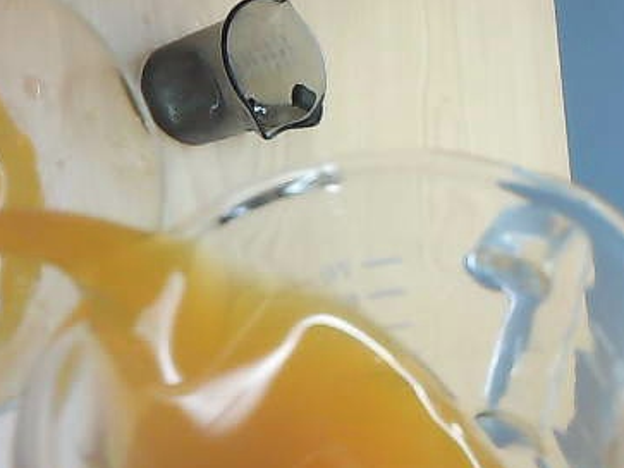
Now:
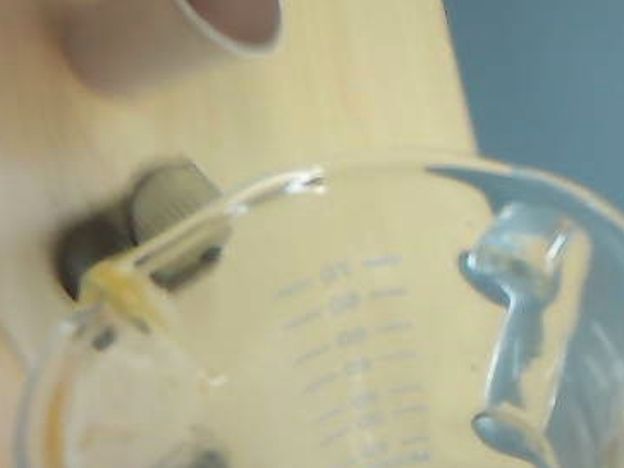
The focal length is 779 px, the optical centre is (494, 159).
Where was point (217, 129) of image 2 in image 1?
out of view
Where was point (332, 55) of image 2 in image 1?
out of view
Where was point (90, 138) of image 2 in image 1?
out of view
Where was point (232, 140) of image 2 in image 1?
out of view
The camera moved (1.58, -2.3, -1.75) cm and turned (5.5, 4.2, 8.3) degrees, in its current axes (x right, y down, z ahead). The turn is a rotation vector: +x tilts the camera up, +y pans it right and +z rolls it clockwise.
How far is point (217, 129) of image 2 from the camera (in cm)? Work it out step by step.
In image 1: out of view, so can't triangulate
Estimated depth ≈ 48.3 cm
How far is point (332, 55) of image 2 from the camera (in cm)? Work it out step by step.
In image 1: out of view, so can't triangulate
Estimated depth ≈ 61.5 cm
